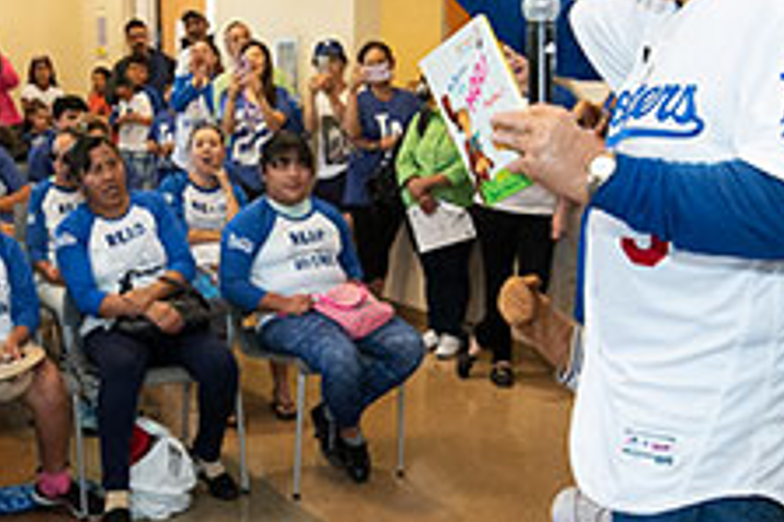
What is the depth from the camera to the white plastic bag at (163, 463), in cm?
397.9
